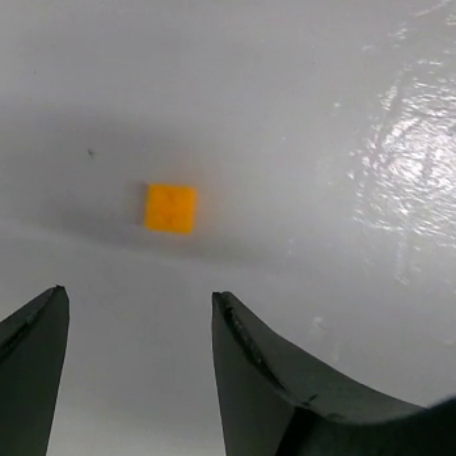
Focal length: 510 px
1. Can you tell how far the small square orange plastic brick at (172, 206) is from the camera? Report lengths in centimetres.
17.6 centimetres
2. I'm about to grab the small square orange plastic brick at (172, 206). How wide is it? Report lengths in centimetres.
1.8 centimetres
